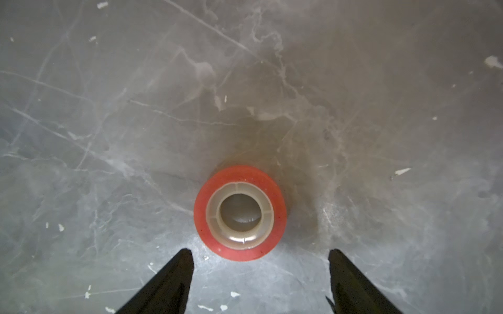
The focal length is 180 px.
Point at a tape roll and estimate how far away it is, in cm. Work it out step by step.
Position in the image: (238, 245)
Edges: (207, 180), (274, 247)
Span in pixels = sqrt((274 - 207)^2 + (247 - 180)^2) = 95 px
True span: about 5.6 cm
Distance from the camera = focal length * true span / span in pixels = 180 * 5.6 / 95 = 10.6 cm
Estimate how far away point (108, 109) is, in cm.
10.5
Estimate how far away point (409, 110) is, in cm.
9.8
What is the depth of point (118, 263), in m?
0.122
